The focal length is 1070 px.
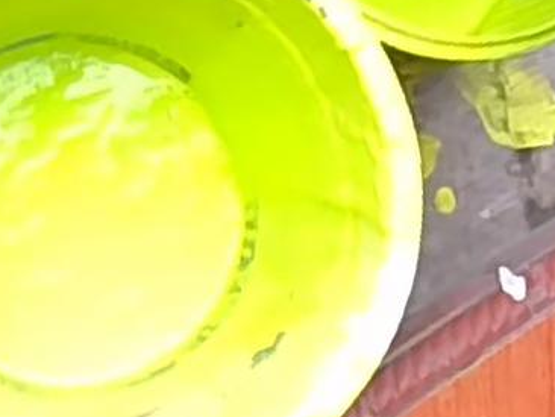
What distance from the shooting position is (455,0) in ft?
1.880

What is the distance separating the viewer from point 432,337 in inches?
22.29

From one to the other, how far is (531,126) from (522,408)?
0.161 metres

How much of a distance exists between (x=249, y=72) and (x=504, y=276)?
0.194m

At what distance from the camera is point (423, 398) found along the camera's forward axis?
1.807 feet

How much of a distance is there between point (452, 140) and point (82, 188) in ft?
0.689

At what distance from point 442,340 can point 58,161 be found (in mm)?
219

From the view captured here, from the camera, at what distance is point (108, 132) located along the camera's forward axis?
550 millimetres

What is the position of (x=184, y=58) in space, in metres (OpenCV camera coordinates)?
(-0.046, -0.074, 0.533)

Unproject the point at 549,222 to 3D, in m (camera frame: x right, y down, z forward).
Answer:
(0.151, 0.009, 0.627)

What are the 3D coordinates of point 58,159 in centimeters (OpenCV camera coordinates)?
(-11.3, -2.5, 54.5)

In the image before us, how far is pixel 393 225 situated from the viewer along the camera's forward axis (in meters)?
0.404

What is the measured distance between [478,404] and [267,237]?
5.53 inches

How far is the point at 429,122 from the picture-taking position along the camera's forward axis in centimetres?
61.5

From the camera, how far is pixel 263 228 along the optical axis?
539 mm

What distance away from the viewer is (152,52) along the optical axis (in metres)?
0.539

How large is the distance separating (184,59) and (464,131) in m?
0.174

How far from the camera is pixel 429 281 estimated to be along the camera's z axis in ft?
2.012
